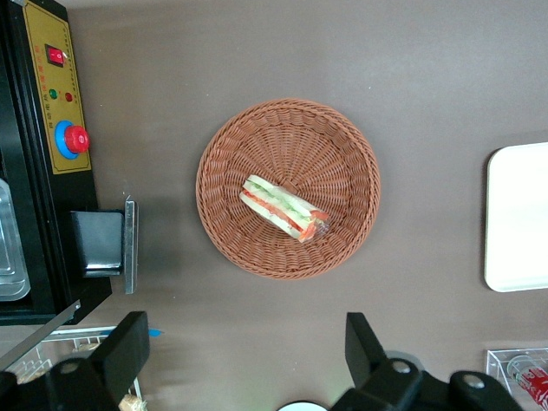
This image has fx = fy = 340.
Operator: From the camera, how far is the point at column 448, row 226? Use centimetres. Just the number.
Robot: 59.6
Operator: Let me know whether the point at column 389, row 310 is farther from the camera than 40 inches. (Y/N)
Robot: N
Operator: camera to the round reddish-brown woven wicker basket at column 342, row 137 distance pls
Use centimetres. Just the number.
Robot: 52.8
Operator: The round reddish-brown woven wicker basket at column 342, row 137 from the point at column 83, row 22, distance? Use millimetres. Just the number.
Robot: 452
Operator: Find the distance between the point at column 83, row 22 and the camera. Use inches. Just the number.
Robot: 21.3
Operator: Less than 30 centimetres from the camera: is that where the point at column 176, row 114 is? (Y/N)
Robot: N
